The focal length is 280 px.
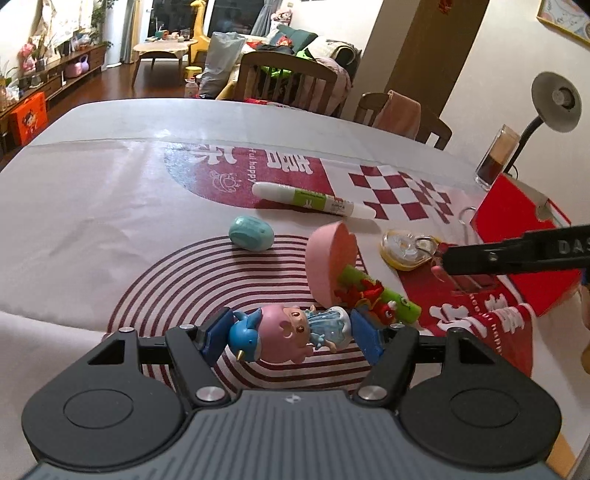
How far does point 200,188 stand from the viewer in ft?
0.92

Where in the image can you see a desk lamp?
(557, 101)

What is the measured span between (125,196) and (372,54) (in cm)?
210.1

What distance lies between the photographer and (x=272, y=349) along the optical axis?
0.415 feet

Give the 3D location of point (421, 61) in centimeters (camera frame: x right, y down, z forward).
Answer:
(106.0, -151.9, 170.0)

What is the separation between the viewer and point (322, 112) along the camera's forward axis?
3.986ft

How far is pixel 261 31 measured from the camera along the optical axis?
3.43 meters

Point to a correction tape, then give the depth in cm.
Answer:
(405,249), 27.2 cm

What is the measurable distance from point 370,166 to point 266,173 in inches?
7.48

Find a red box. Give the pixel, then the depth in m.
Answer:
(508,210), 0.321 m

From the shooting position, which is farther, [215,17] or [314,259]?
[215,17]

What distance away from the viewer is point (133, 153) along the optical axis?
0.972 ft

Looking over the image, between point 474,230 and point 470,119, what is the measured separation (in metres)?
0.86

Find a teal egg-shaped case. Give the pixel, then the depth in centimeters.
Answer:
(251, 233), 22.6 centimeters

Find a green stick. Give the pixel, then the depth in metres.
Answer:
(387, 295), 0.210 metres

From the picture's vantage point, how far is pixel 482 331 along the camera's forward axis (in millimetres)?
222

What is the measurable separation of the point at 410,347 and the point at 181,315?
5.96 inches

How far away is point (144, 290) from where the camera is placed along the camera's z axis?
183mm

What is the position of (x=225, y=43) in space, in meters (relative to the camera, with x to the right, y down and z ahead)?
(-0.534, -1.652, 1.754)

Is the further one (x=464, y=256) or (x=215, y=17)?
(x=215, y=17)

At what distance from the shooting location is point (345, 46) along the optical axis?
158.9cm

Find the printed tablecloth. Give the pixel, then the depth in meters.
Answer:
[111, 191], 0.242 meters

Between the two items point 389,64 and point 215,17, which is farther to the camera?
point 215,17
